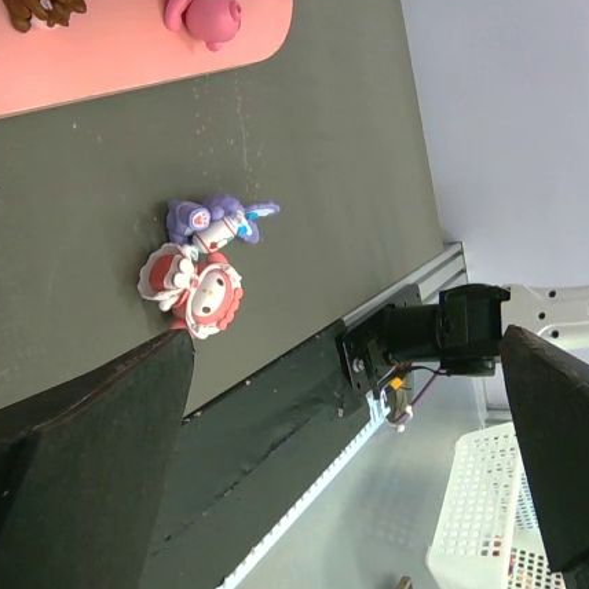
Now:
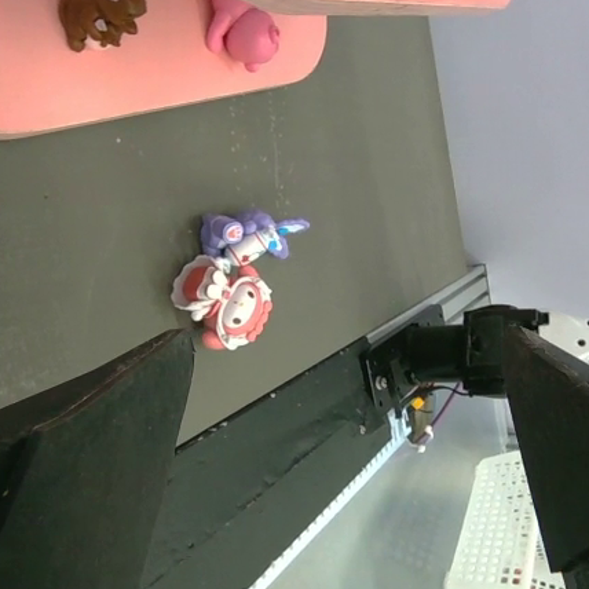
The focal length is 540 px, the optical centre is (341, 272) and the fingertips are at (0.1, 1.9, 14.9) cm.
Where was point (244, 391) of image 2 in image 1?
[217, 379]
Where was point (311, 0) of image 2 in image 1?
out of view
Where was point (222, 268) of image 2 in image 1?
[190, 255]
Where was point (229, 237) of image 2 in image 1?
[195, 224]
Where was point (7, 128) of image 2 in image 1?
out of view
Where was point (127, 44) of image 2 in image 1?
[76, 24]
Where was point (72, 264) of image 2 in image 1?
[29, 258]
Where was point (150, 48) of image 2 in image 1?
[102, 28]
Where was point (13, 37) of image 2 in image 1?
out of view
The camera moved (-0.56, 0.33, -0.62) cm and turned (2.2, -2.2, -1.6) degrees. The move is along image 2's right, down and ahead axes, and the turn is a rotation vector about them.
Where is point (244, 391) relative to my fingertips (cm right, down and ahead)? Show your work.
Same point in image 1: (217, 379)
Lens distortion: small
With the camera's turn undone = (217, 379) rotated by (-2.2, 2.2, 1.6) degrees = (235, 397)
Parallax in x = 235 − 244 = -9 px, too small to triangulate
Estimated depth ≈ 39.1 cm
Right of the camera = (x − centre x) × depth ÷ focal length = (244 − 341) × 39.1 ÷ 540 = -7.0 cm
Down from the camera = (y − centre y) × depth ÷ focal length = (391 − 272) × 39.1 ÷ 540 = 8.6 cm
From the fingertips = (right, down, depth) − fingertips = (-7.0, 8.6, 39.1) − (0.1, 1.9, 14.9) = (-7.1, 6.7, 24.2) cm
Between the fingers? no
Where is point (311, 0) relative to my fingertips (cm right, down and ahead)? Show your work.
Same point in image 1: out of view, so can't triangulate
Estimated depth ≈ 16.0 cm
Right of the camera = (x − centre x) × depth ÷ focal length = (311 − 341) × 16.0 ÷ 540 = -0.9 cm
Down from the camera = (y − centre y) × depth ÷ focal length = (0 − 272) × 16.0 ÷ 540 = -8.1 cm
From the fingertips = (right, down, depth) − fingertips = (-0.9, -8.1, 16.0) − (0.1, 1.9, 14.9) = (-1.0, -10.0, 1.1) cm
Between the fingers? no
